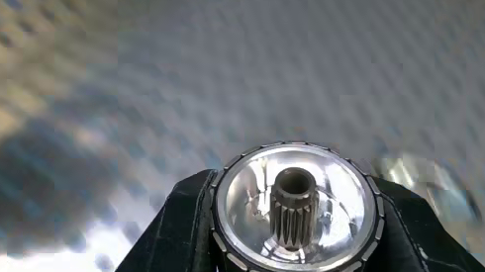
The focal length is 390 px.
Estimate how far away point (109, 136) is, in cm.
18.8
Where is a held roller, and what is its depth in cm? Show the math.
Location: (294, 236)
Endpoints: (213, 234), (380, 234)
Apparent size = 380 - 213 = 167 px
True size ≈ 3.3 cm
Distance = focal length * true size / apparent size = 390 * 3.3 / 167 = 7.7 cm
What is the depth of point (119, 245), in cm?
15.2
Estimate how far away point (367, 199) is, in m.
0.08
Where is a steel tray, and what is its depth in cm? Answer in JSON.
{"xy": [76, 102], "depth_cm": 20.5}
